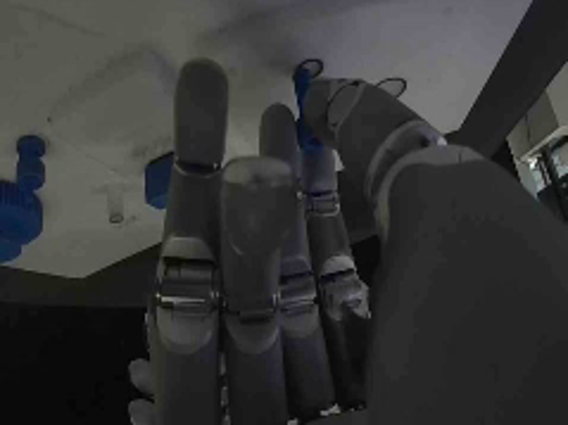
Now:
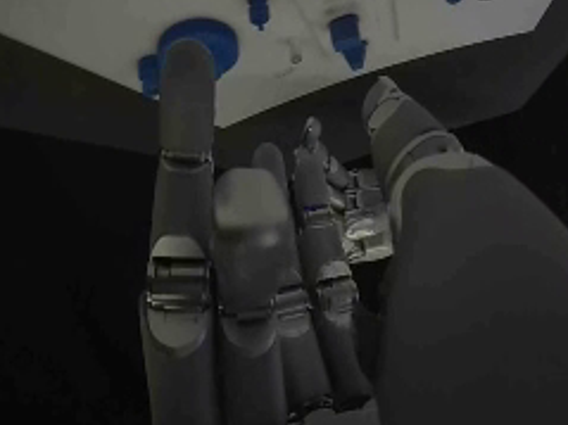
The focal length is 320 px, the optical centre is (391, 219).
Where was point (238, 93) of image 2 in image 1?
[81, 246]
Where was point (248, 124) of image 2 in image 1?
[113, 271]
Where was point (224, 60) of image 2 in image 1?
[22, 229]
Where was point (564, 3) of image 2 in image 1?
[496, 90]
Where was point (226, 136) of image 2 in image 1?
[94, 282]
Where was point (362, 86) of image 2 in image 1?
hidden
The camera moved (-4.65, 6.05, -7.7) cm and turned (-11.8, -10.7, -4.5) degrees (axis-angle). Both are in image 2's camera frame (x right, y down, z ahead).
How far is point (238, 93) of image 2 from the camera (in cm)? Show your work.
Match in image 1: (81, 246)
Lens distortion: too large to triangulate
Depth ≈ 29.0 cm
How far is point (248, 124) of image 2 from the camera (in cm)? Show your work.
Match in image 1: (113, 271)
Lens distortion: too large to triangulate
Depth ≈ 36.8 cm
